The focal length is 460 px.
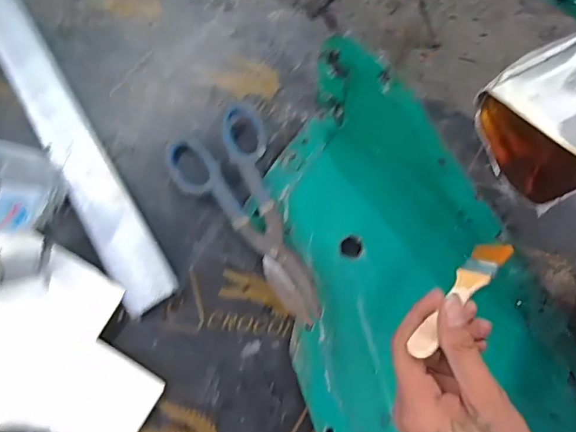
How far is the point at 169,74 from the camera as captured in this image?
0.565m

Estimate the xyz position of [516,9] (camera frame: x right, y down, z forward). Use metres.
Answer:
(0.858, -0.775, 1.568)

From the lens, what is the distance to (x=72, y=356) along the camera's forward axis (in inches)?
18.48

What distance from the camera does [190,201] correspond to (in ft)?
1.705

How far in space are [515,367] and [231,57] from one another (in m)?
0.470

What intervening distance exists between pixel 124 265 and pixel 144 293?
3.6cm

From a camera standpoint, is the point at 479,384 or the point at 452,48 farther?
the point at 452,48

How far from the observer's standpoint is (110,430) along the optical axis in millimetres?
455

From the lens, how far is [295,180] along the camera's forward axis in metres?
0.507

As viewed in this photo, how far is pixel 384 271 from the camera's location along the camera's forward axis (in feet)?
1.564

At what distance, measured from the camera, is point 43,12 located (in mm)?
601

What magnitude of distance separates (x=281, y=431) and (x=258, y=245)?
6.72 inches

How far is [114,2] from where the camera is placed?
1.996 ft

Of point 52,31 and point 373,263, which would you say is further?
point 52,31

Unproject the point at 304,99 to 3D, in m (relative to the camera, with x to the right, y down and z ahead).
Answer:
(0.020, -0.142, 0.544)

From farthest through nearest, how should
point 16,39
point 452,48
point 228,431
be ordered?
point 452,48 > point 16,39 > point 228,431

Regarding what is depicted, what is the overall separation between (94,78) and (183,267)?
0.262 meters

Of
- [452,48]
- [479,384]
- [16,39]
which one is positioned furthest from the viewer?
[452,48]

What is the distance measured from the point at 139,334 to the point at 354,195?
258 millimetres

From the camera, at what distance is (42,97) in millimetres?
550

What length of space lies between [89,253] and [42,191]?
0.252 ft

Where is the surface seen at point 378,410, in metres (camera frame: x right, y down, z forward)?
(0.087, 0.181, 0.450)
